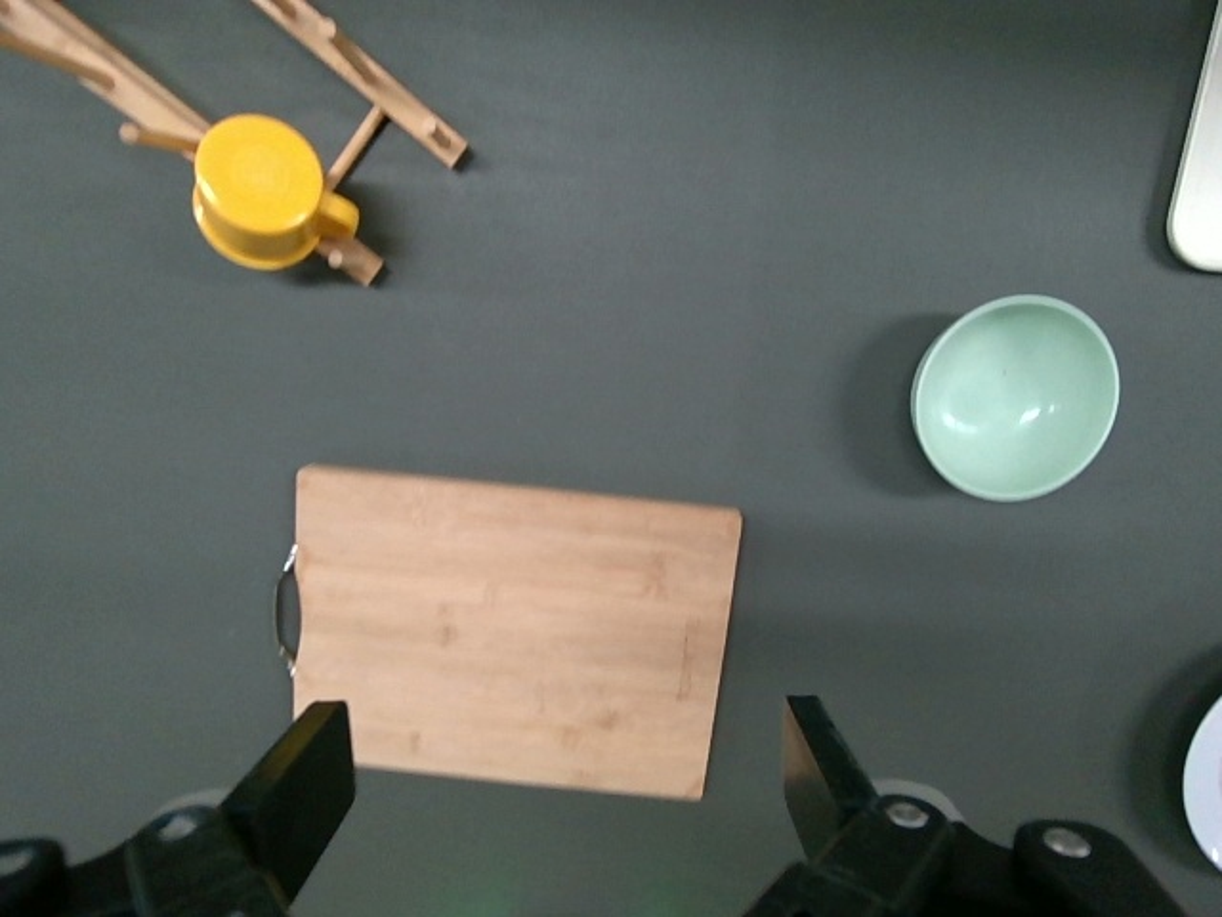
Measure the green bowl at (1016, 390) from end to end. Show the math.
Real span ≈ 13.7 cm
Endpoints: (941, 473), (1093, 321)
Span in the image = √((1093 - 941)² + (473 - 321)²) = 215 px
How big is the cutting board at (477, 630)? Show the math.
Real span ≈ 32.6 cm
Endpoints: (303, 612), (722, 656)
Span in the image = √((722 - 303)² + (656 - 612)²) = 421 px
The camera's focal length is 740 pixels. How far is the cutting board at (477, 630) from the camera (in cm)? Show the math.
Distance = focal length × real span / span in the image = 740 × 32.6 / 421 = 57.3 cm
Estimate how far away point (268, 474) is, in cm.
55.8
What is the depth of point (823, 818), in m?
0.121
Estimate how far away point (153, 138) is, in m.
0.410
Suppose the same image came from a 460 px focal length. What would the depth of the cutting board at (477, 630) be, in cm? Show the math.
Distance = focal length × real span / span in the image = 460 × 32.6 / 421 = 35.6 cm
